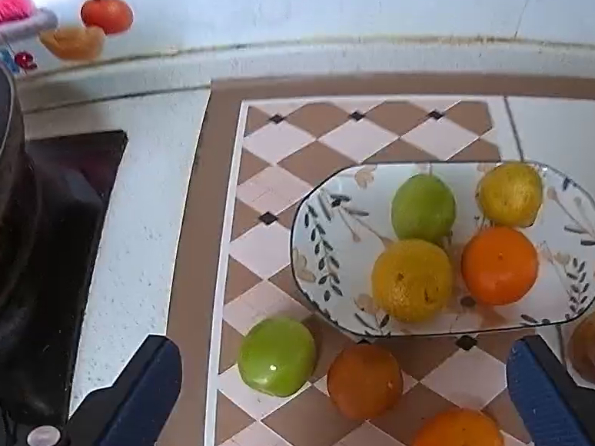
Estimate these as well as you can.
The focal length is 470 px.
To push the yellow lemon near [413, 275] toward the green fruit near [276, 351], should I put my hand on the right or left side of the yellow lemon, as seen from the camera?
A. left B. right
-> B. right
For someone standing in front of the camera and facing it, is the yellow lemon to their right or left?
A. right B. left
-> B. left
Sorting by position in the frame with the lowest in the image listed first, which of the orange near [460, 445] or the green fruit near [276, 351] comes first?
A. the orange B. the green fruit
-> A. the orange
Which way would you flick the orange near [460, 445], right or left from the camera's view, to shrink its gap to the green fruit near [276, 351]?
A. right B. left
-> B. left
